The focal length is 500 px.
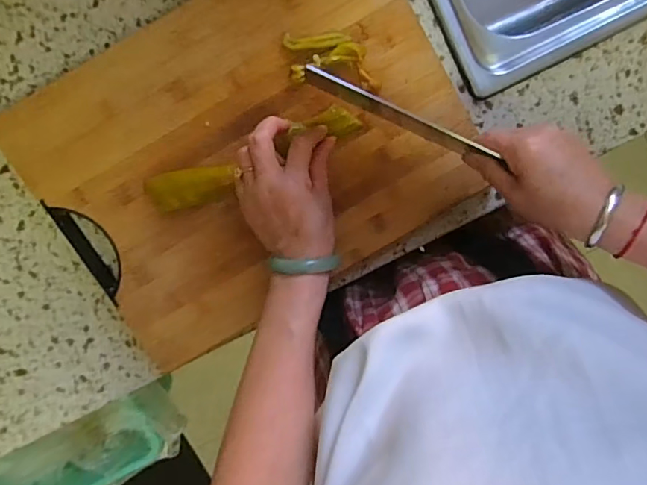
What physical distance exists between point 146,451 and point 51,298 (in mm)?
235

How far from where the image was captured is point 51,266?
543 millimetres

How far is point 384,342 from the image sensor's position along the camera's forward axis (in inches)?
13.95

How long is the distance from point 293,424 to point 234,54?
1.068 feet

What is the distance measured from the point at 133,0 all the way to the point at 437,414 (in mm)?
451

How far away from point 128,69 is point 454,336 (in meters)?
0.37

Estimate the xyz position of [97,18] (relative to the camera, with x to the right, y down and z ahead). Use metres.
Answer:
(-0.212, -0.213, 0.485)

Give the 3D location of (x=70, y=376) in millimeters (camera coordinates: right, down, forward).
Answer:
(-262, 138, 570)

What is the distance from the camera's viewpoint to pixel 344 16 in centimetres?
45.3

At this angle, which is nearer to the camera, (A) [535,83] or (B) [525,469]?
(B) [525,469]

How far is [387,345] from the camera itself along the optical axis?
13.91 inches

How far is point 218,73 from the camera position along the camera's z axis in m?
0.47

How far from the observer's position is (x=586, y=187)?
1.122 feet

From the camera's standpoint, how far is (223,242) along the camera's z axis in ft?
1.66

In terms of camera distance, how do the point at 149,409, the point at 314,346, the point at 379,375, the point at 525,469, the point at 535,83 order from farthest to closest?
the point at 149,409 > the point at 535,83 > the point at 314,346 > the point at 379,375 > the point at 525,469

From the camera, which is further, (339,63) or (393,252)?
(393,252)

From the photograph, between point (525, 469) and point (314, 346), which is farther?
point (314, 346)

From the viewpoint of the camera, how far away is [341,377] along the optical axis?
36.7 centimetres

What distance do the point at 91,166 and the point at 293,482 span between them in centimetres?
33.2

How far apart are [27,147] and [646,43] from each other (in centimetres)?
61.3

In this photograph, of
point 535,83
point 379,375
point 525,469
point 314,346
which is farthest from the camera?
point 535,83

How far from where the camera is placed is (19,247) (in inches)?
21.25

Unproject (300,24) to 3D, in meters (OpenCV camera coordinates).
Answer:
(-0.021, -0.202, 0.455)
